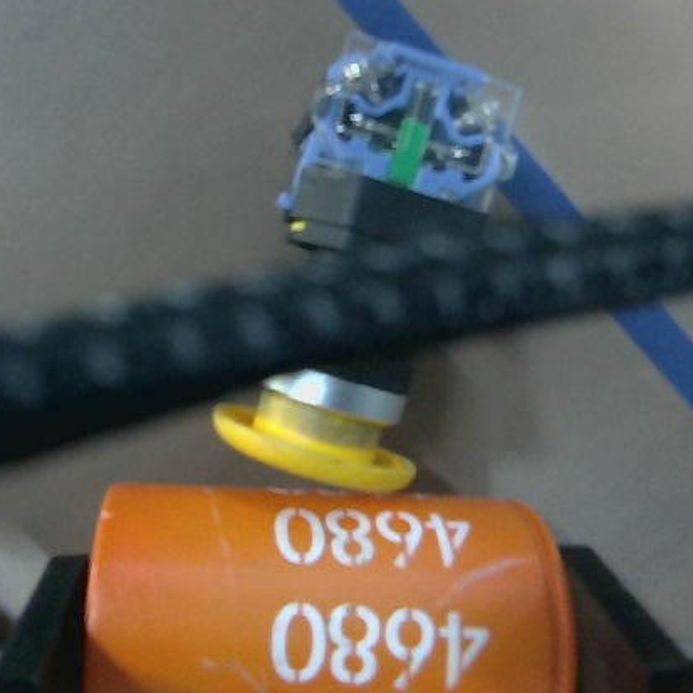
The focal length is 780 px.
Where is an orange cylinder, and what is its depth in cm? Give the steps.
Position in the image: (227, 591)
Opposite edges: (89, 588), (566, 588)
Size in pixels = 566 − 89 = 477 px
Actual size ≈ 7.5 cm
Depth = focal length × actual size / size in pixels = 780 × 7.5 / 477 = 12.3 cm
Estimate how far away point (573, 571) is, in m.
0.13
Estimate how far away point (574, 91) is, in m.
0.17
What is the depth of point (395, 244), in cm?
14.0
